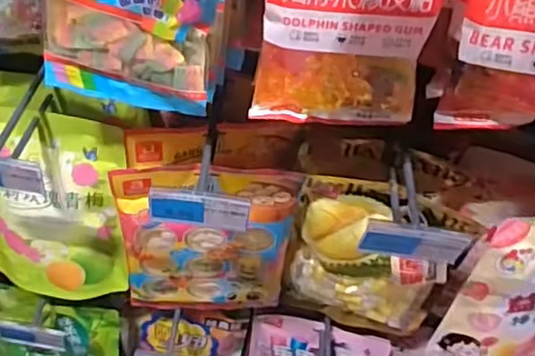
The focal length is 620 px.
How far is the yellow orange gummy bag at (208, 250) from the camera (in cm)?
65.2
